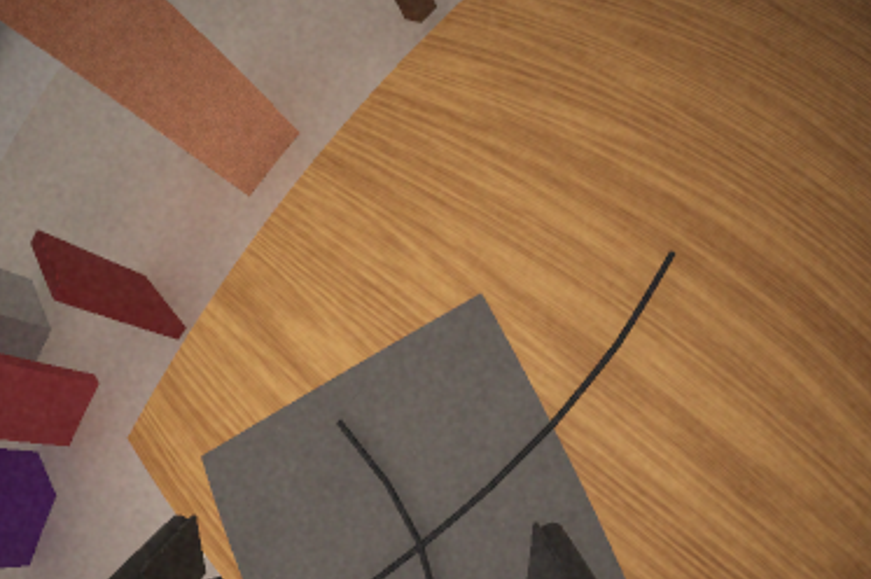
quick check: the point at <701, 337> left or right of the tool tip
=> right
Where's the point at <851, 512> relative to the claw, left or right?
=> right
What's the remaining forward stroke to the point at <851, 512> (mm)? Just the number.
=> 54
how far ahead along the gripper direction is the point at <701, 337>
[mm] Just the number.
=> 123
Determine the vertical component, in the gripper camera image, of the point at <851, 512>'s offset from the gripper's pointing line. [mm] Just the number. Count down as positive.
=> +41
